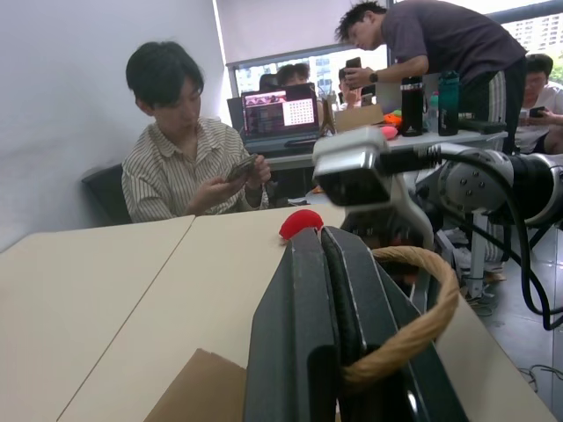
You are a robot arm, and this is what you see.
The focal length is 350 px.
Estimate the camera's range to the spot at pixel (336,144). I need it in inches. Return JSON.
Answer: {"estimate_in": 9.0}
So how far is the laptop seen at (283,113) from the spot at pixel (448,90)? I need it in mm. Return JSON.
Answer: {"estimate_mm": 627}
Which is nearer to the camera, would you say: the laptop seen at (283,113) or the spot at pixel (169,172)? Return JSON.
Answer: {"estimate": "spot at pixel (169,172)"}
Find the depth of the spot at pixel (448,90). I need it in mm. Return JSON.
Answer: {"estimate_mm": 1148}
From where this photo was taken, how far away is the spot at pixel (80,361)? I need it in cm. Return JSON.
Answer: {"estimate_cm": 39.2}
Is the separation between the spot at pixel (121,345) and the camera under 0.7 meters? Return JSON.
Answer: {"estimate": true}
